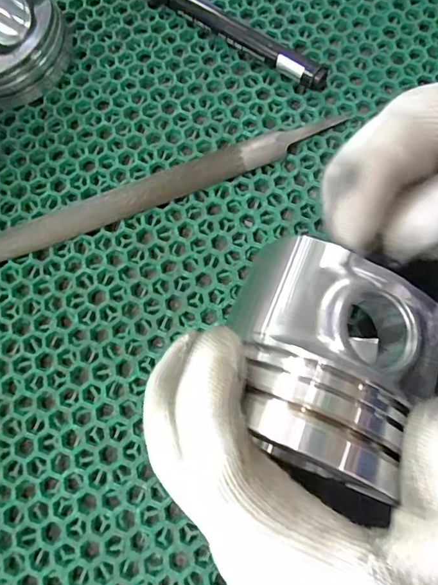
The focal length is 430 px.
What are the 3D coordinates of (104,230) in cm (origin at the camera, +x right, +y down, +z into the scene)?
(-6.5, -3.7, 25.7)

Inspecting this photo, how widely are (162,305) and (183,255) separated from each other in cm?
3.1

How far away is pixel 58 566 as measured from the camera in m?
0.227

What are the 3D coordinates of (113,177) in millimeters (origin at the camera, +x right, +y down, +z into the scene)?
(-63, -71, 266)

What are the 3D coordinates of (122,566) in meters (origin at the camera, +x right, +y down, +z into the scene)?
(-0.045, 0.130, 0.224)

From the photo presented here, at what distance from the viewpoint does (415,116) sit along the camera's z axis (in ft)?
0.487

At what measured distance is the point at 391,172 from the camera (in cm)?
14.6

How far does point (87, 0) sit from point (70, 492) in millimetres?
305

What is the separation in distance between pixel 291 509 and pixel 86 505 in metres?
0.136

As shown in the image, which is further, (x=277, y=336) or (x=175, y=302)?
(x=175, y=302)

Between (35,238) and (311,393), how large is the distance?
0.624ft

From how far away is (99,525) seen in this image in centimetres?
22.9

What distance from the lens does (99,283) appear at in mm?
253

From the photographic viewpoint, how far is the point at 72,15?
290 mm

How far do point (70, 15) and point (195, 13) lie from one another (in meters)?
0.089

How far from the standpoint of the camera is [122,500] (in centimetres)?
23.0

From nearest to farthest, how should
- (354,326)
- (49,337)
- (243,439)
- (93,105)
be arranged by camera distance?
(243,439) → (354,326) → (49,337) → (93,105)

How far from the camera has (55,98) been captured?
280mm

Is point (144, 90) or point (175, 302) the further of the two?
point (144, 90)

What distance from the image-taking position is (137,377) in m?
0.240

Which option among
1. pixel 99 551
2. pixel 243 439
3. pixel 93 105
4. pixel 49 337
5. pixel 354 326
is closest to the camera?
pixel 243 439

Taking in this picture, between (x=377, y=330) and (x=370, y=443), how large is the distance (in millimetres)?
41

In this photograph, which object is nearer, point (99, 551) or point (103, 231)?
point (99, 551)
